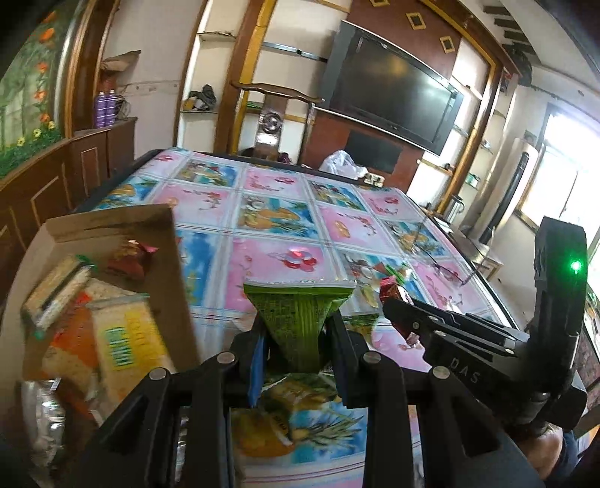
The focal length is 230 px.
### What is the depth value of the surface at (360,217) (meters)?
0.477 meters

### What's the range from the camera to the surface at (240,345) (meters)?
0.086 meters

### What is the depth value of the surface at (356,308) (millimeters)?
262 millimeters

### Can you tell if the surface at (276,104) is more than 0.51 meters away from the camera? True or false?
true

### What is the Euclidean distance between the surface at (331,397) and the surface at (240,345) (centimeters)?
13.0 centimeters

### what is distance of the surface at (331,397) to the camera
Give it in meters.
0.169 meters

